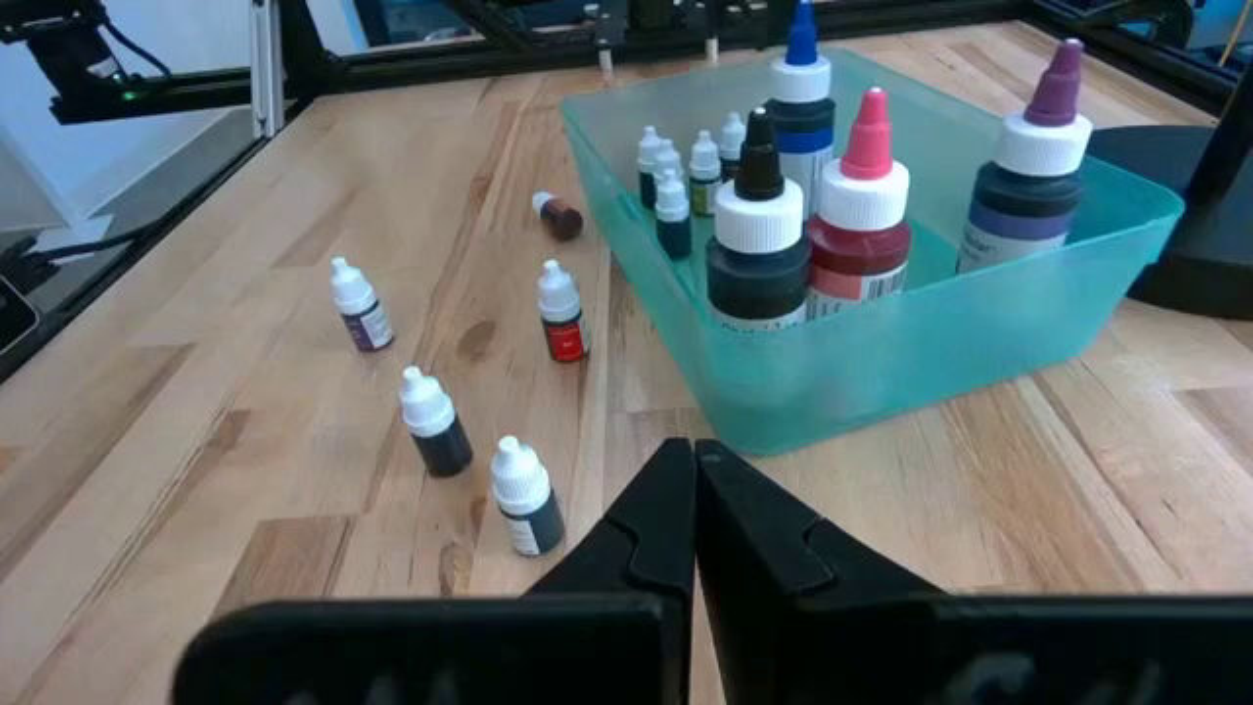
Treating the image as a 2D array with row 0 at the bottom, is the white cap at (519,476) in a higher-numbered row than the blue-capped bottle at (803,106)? no
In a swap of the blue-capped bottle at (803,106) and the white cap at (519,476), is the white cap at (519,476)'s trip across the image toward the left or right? right
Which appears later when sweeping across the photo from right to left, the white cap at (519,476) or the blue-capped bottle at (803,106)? the white cap
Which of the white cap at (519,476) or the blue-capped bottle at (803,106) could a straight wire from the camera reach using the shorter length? the white cap
